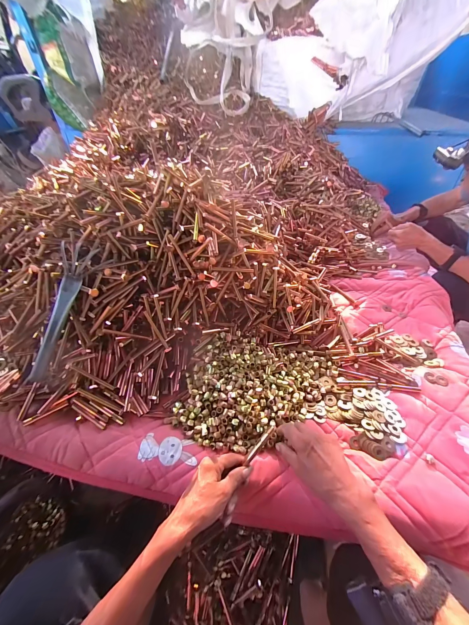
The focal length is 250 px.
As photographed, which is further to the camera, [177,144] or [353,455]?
[177,144]

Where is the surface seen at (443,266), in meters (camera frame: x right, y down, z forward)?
(0.728, -0.160, 0.877)

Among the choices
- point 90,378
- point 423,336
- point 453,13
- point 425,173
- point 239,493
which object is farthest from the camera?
point 425,173

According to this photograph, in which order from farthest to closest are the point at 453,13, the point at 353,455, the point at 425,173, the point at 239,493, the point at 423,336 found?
the point at 425,173 → the point at 453,13 → the point at 423,336 → the point at 353,455 → the point at 239,493

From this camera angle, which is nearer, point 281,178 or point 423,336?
point 423,336

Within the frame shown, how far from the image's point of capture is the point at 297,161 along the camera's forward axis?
1.156 m

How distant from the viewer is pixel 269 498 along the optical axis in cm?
42.1

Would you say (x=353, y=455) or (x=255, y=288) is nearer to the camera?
(x=353, y=455)

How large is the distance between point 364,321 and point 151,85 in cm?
181.5

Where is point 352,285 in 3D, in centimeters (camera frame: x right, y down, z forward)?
(38.0, -8.8, 81.2)

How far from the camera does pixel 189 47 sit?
5.180 ft

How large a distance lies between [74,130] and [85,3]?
2.081 feet

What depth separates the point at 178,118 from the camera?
1323mm

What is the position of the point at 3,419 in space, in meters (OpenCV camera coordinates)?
(-0.463, 0.215, 0.505)

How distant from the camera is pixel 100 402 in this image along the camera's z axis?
0.516 m

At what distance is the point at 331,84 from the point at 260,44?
527 mm

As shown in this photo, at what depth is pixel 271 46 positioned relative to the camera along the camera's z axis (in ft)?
4.638

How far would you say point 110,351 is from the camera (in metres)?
0.562

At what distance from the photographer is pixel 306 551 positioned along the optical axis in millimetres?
639

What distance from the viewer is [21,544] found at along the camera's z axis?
1.923 feet

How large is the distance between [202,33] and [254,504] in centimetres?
232.4

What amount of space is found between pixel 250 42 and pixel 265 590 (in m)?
2.332

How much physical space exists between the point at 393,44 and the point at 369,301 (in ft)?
4.261
